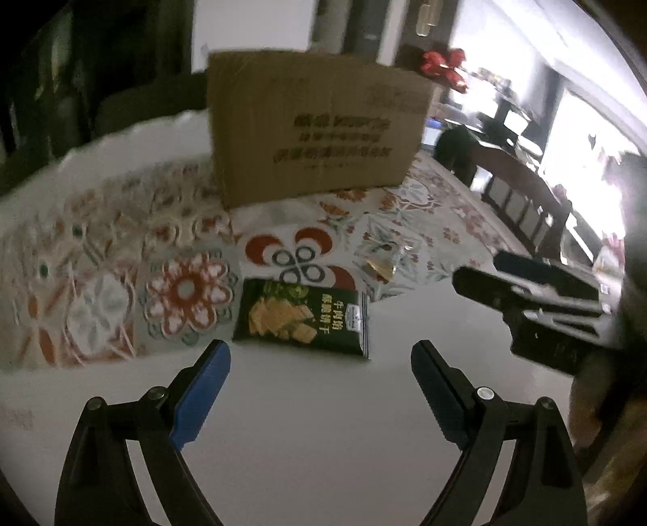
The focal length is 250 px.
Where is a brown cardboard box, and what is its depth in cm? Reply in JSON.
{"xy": [299, 123], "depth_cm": 18.6}
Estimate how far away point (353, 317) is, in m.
0.164
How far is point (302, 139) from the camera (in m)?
0.201
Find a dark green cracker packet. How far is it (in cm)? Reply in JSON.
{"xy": [277, 311], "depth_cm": 15.9}
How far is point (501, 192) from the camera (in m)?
0.454
